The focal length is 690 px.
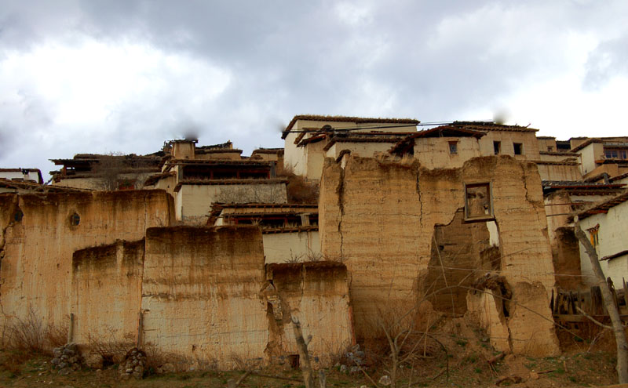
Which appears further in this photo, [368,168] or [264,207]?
[264,207]

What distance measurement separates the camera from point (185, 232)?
50.4 ft

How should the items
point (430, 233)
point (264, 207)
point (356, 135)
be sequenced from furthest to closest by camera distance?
point (356, 135), point (264, 207), point (430, 233)

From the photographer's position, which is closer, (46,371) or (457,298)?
(46,371)

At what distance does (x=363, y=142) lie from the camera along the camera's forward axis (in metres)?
33.7

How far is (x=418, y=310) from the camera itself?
15.9 m

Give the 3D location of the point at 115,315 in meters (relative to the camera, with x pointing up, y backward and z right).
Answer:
(-2.64, -15.05, -4.31)

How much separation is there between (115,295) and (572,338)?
10.6 metres

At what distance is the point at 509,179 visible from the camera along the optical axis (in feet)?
56.3

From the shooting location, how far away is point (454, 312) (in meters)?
18.4

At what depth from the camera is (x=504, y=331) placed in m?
15.7

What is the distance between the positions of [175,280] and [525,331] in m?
7.98

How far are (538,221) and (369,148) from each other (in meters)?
17.0

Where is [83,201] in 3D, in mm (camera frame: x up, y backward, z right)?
(-173, -16938, -5637)

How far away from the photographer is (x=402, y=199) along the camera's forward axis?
1700 centimetres

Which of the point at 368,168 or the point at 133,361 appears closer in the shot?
the point at 133,361

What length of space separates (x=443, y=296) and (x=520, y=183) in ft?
13.0

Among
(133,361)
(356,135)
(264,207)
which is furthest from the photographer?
(356,135)

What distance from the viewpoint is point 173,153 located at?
3906 cm

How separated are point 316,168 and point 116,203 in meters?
19.2

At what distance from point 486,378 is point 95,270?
883 centimetres

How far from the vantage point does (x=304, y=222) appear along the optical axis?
85.6 feet

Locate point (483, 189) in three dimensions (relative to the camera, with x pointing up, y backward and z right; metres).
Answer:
(0.15, -21.48, 5.27)
